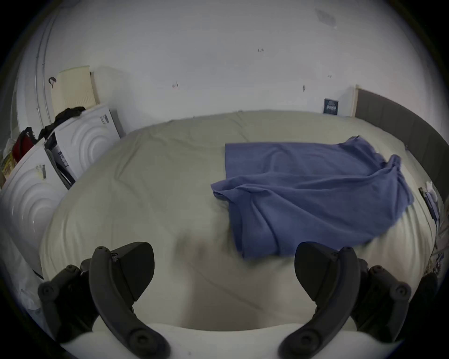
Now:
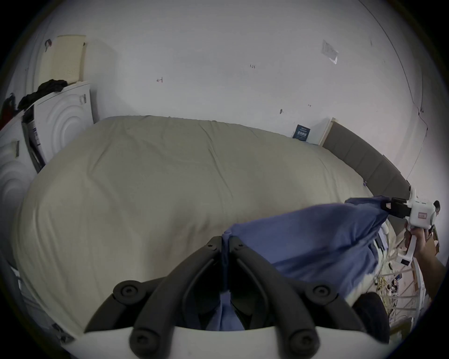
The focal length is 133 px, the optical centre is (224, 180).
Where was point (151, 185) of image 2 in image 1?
[182, 176]
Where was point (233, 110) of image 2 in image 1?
[256, 96]
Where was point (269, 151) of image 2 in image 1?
[307, 126]
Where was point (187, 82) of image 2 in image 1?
[202, 79]
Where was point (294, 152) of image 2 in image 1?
[331, 124]
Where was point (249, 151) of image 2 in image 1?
[285, 128]
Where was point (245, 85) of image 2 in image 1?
[261, 69]
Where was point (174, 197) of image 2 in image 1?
[211, 183]
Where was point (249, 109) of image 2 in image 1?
[272, 92]
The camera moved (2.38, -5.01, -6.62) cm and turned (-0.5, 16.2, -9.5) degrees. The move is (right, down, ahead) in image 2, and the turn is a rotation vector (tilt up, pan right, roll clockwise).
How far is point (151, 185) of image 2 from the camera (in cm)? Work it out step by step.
Match in image 1: (182, 176)
Lens distortion: too large to triangulate
Estimated depth ≈ 32.9 cm
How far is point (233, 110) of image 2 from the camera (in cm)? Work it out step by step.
Match in image 1: (256, 96)
Lens distortion: too large to triangulate
Estimated depth ≈ 94.7 cm
